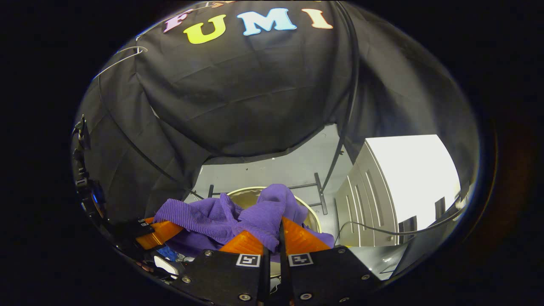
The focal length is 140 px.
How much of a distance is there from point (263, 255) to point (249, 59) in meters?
1.000

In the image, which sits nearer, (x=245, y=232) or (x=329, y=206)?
(x=245, y=232)

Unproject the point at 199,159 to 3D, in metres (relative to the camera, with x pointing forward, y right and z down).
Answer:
(1.120, -0.674, 0.028)

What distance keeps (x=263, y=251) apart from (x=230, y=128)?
1038mm

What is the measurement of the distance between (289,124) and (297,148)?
233 millimetres

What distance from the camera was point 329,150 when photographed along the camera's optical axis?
104.9 cm

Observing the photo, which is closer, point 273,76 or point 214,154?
point 273,76

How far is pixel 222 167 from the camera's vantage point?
1105 millimetres

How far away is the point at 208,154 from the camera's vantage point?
1.199 metres

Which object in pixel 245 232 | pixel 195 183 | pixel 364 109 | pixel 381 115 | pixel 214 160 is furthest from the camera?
pixel 214 160

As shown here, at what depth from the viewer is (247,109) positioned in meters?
0.917

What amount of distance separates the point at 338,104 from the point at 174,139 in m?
1.450

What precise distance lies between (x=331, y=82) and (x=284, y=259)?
3.808 ft

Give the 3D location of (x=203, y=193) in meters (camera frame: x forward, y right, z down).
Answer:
(0.957, -0.556, 0.335)

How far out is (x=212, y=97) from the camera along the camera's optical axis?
2.686 feet

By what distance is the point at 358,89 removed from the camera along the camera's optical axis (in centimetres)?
82.6

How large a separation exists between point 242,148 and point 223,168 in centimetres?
25.3

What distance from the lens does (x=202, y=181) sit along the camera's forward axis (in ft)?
3.391

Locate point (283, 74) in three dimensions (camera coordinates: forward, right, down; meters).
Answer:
(0.758, 0.075, -0.627)

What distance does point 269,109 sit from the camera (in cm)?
93.8

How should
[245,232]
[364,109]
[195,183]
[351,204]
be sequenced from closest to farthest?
1. [245,232]
2. [351,204]
3. [364,109]
4. [195,183]

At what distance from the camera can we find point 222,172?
1.066 metres

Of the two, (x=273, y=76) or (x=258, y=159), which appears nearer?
(x=273, y=76)
